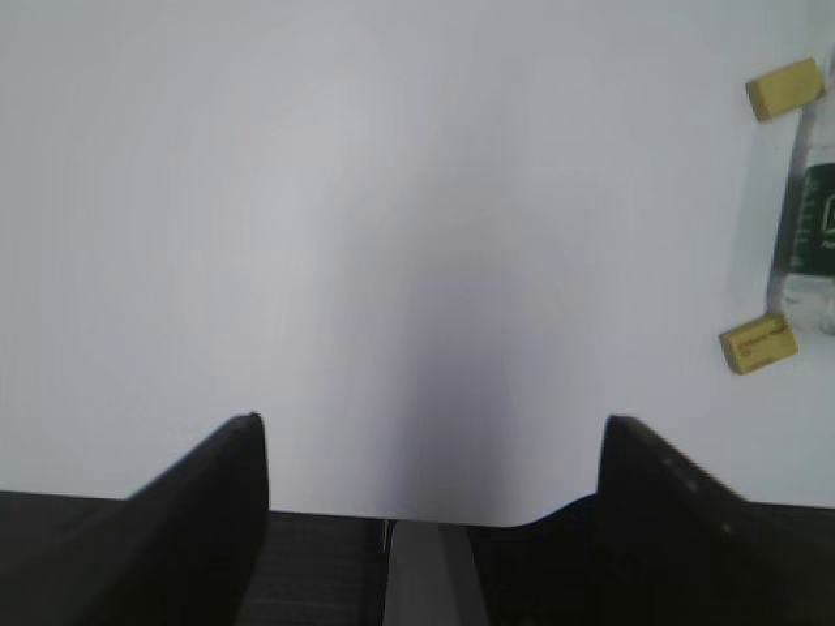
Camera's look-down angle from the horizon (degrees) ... 83 deg
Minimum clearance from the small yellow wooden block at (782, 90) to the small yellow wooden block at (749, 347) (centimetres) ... 9.7 centimeters
